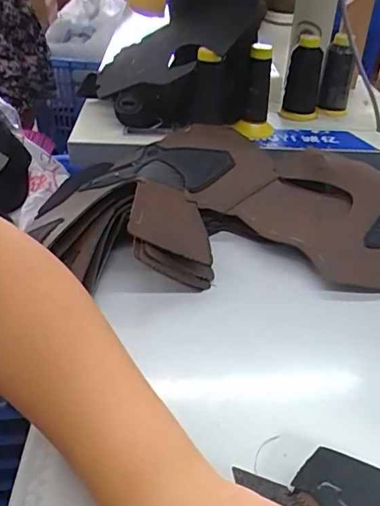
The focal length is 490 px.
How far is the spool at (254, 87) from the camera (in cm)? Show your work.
Opposite edges: (254, 43), (256, 140)
Real size ≈ 14.0 cm
Apparent size = √((256 − 254)² + (140 − 43)²) = 97 px
Depth = focal length × real size ÷ apparent size = 490 × 14.0 ÷ 97 = 70.7 cm
